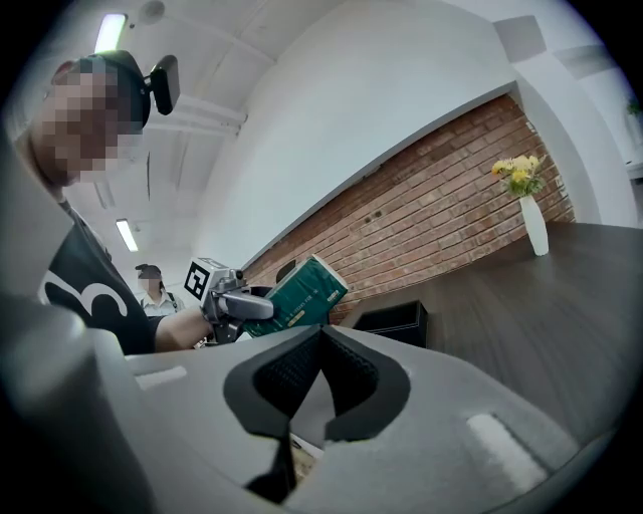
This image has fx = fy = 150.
Q1. Camera distance of the spot at pixel (303,300)?
A1. 19.2 cm

Q2. I'm trying to figure out if the spot at pixel (376,279) or the brick wall near (441,210) is closer to the camera. Which?
A2. the brick wall near (441,210)

Q3. how far away is the spot at pixel (293,289) from the camera in this shot
A3. 19.4 cm

Q4. Is it the spot at pixel (371,184) or the spot at pixel (246,161) that's closer to the camera?
A4. the spot at pixel (371,184)

Q5. I need to know: is the spot at pixel (298,259) nearer the camera than the spot at pixel (278,160) is?
A5. no

Q6. Estimate, in the real 3D scene, the distance from the brick wall near (441,210) to the spot at pixel (371,184).
A6. 39.3 cm

